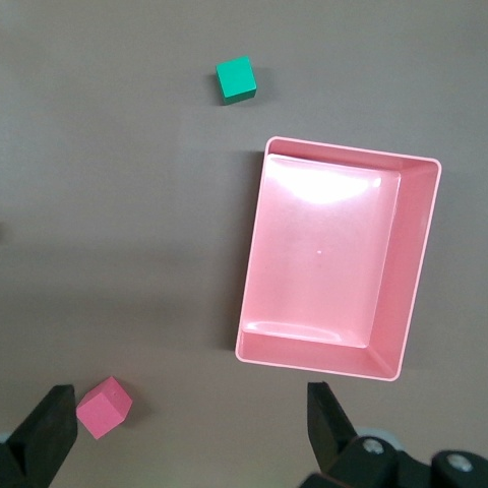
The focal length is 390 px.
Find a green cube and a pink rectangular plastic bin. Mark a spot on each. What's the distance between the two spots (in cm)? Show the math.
Green cube: pixel (234, 73), depth ≈ 56.5 cm
Pink rectangular plastic bin: pixel (345, 212), depth ≈ 63.6 cm
Difference in the image plane ≈ 26.7 cm
Depth difference = 63.6 - 56.5 = 7.1 cm
Straight-line distance = √(difference in the image plane² + depth difference²) = √(26.7² + 7.1²) = 27.6 cm
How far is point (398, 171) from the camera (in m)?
0.617
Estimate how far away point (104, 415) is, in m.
0.623
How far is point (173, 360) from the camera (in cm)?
67.6
